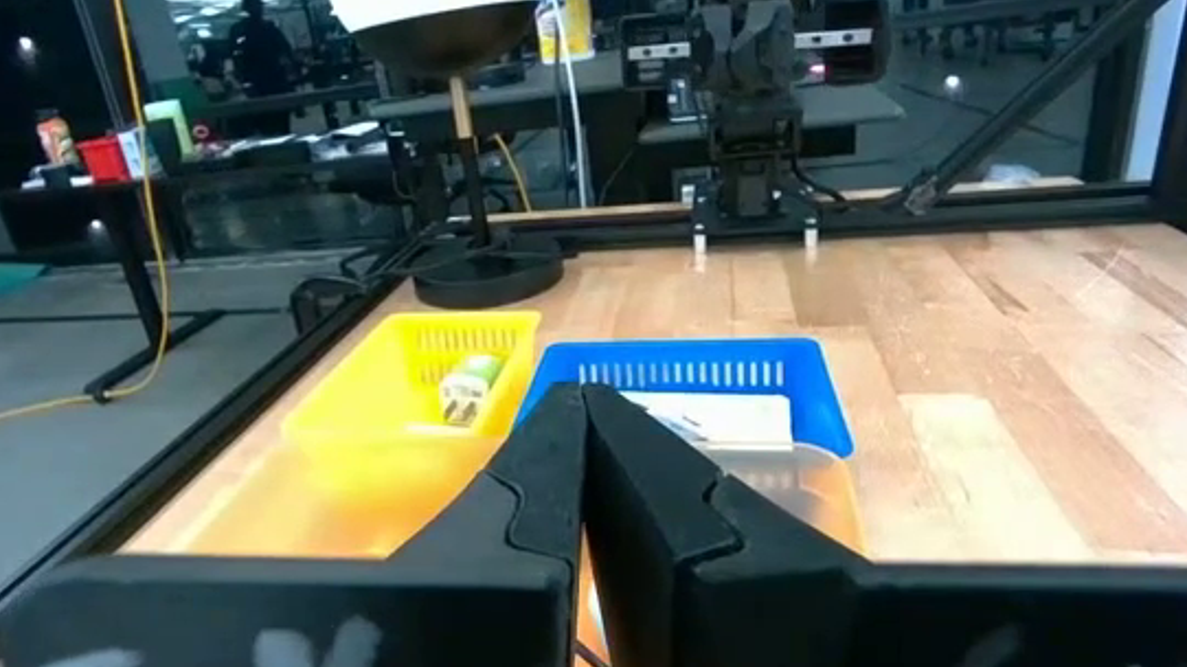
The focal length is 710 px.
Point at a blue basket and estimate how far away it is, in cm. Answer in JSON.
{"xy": [648, 365], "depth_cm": 41.8}
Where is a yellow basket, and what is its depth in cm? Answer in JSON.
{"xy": [374, 398], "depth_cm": 46.4}
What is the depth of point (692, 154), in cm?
110.4
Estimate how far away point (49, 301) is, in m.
4.034
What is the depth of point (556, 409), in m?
0.094
